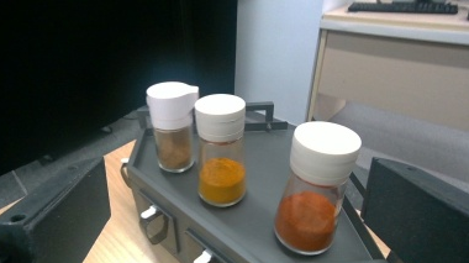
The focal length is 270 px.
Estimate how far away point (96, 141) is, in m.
1.945
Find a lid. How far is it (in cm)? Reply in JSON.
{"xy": [172, 96], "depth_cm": 36.8}
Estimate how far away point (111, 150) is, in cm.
185.2
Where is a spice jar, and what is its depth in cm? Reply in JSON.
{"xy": [326, 143], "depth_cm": 24.5}
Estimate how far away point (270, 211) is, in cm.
36.1
